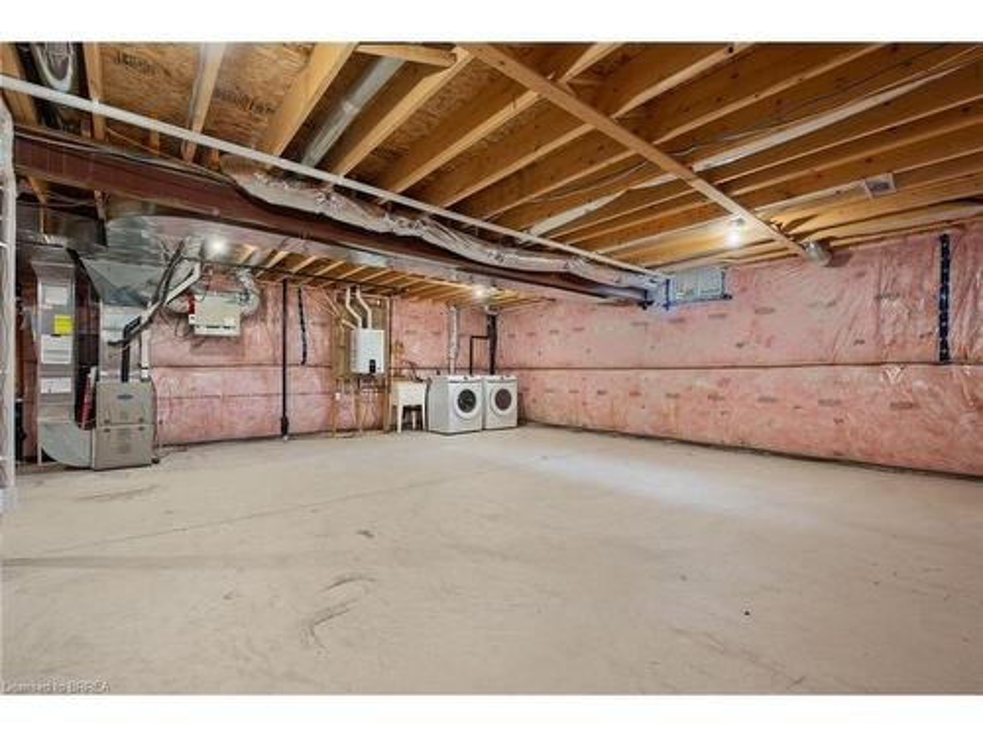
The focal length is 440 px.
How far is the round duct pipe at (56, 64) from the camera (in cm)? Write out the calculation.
Opposite edges: (57, 42), (57, 91)
Real size ≈ 19.9 cm
Size in pixels = 91 - 42 = 49 px
Distance = focal length × real size / size in pixels = 440 × 19.9 / 49 = 178.7 cm
